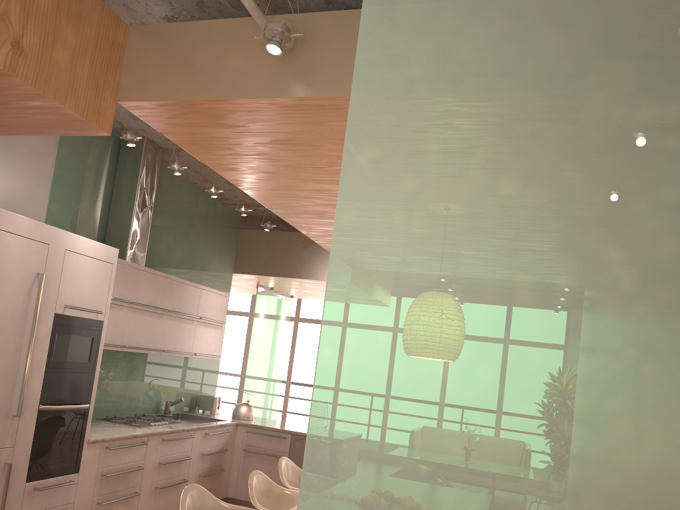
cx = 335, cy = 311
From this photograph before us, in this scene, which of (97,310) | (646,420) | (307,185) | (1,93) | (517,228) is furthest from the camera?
(97,310)

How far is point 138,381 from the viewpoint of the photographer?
5787 millimetres

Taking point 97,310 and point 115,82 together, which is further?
point 97,310

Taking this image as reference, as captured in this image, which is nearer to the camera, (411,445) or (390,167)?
(411,445)

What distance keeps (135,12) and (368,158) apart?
8.30 feet

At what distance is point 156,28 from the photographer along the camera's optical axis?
2888 mm

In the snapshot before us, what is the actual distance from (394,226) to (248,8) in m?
1.75

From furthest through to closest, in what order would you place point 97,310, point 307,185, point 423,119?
1. point 97,310
2. point 307,185
3. point 423,119

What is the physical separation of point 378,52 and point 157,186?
15.9 ft

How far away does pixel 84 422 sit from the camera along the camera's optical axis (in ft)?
13.5

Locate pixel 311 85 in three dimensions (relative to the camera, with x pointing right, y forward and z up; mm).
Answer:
(-108, 2588, 1001)

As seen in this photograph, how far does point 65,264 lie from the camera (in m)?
3.82

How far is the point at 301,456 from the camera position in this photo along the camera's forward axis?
6088mm

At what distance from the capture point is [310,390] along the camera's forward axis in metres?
11.6

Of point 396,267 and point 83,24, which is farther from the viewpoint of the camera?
point 83,24

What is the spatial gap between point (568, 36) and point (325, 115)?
165 cm

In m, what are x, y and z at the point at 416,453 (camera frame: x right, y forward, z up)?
(0.17, 1.22, -0.29)

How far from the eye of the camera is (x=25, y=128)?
2947mm

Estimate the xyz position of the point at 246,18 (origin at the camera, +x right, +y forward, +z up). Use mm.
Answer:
(-418, 2735, 1367)

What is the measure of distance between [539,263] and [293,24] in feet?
6.52

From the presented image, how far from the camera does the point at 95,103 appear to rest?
109 inches

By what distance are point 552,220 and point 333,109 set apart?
5.63ft

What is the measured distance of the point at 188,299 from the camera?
5.81 metres
